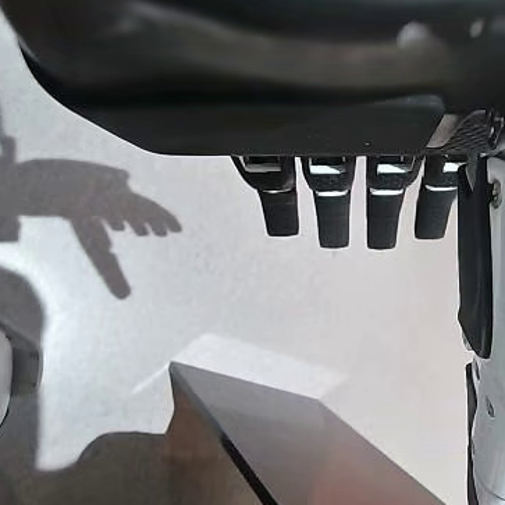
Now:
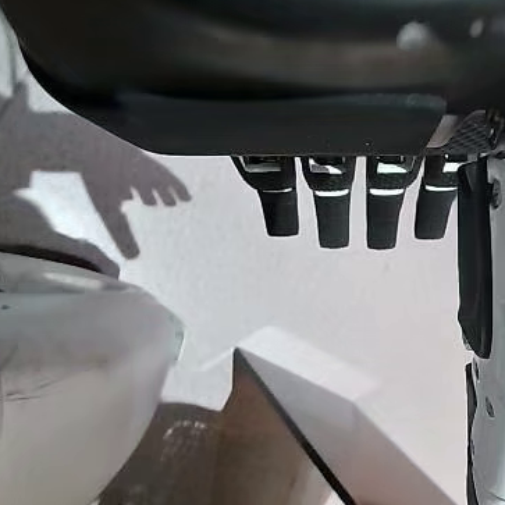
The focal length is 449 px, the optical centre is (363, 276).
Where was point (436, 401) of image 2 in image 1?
[409, 383]
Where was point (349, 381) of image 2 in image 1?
[310, 377]
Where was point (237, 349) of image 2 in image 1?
[172, 364]
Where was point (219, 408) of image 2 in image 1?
[162, 430]
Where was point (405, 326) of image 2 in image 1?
[363, 309]
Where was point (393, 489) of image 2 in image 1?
[350, 489]
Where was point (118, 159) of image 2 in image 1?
out of view
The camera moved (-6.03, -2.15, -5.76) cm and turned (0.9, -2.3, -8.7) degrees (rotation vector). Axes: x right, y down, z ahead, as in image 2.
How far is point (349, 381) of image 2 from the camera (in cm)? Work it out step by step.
Same point in image 1: (310, 377)
Lens distortion: small
Without the rotation = (310, 377) rotated by (-0.9, 2.3, 8.7) degrees = (313, 376)
Disparity in x = 313 − 349 = -36 px
Pixels from centre = 313 − 363 = -50 px
Depth = (focal length × move right − pixels from centre × move ahead) / disparity = (449 × (-6.03) − (-50) × (-5.76)) / (-36) = (-2707.47 − 288) / (-36) = -2995.47 / (-36) = 83.2 cm
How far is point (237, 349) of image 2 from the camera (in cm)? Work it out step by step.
Same point in image 1: (172, 364)
Lens distortion: small
Without the rotation = (172, 364) rotated by (-0.9, 2.3, 8.7) degrees = (181, 342)
Disparity in x = 181 − 237 = -56 px
Pixels from centre = 181 − 363 = -182 px
Depth = (focal length × move right − pixels from centre × move ahead) / disparity = (449 × (-6.03) − (-182) × (-5.76)) / (-56) = (-2707.47 − 1048.32) / (-56) = -3755.79 / (-56) = 67.1 cm
